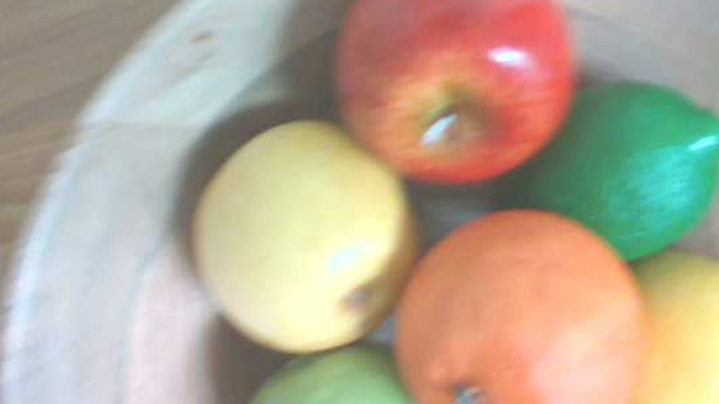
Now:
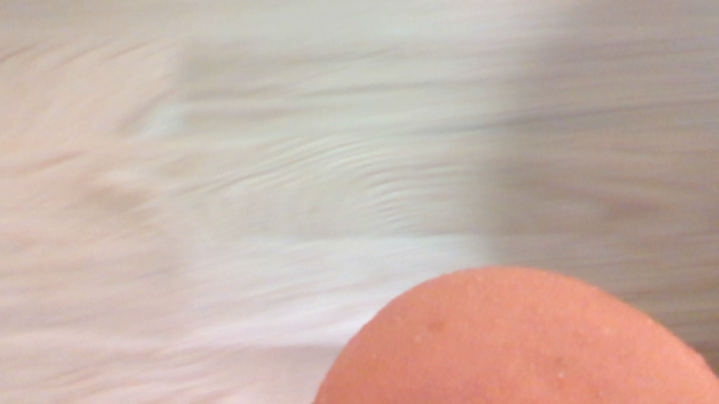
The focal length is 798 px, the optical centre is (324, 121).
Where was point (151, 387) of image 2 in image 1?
out of view
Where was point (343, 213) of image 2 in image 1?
out of view
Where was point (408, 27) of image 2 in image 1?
out of view
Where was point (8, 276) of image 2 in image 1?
out of view
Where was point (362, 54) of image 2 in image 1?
out of view
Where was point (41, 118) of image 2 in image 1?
out of view
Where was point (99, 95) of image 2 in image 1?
out of view
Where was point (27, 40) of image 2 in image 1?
out of view
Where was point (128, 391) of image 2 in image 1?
out of view
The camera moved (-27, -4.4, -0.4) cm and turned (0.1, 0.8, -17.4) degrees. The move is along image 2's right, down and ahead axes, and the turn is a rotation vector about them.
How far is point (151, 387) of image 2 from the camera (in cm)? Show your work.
In image 1: out of view, so can't triangulate
Depth by eye ≈ 36.8 cm
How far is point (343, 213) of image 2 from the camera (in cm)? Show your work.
In image 1: out of view, so can't triangulate
Depth by eye ≈ 38.0 cm
